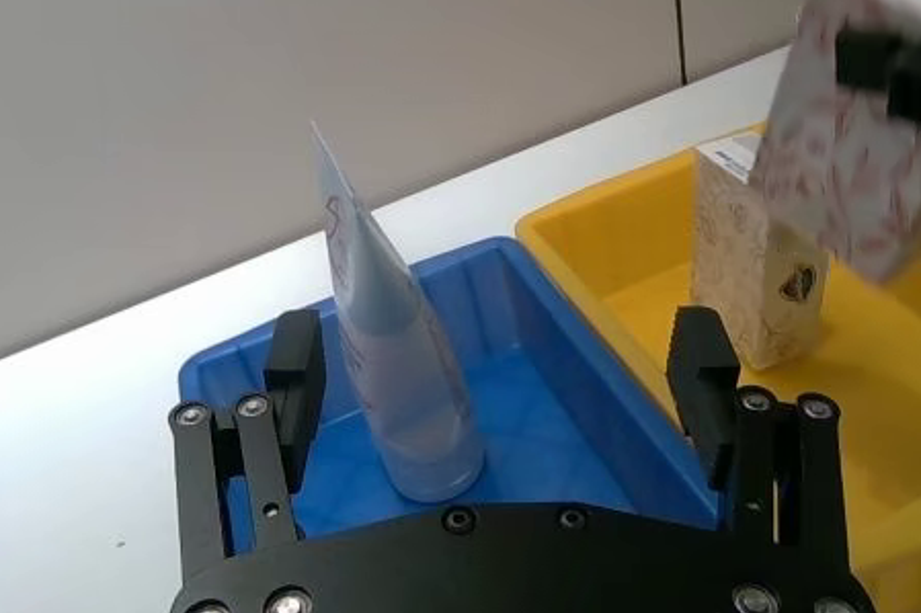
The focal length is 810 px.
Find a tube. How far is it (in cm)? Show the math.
Position in the image: (378, 361)
Edge pixels: (341, 326), (424, 295)
Span in pixels = sqrt((424 - 341)**2 + (326 - 295)**2) = 89 px
Physical span ~ 3.5 cm
Distance from the camera = focal length * physical span / span in pixels = 810 * 3.5 / 89 = 31.9 cm
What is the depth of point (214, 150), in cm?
52.9
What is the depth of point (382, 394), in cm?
32.7
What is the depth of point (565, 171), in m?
0.60
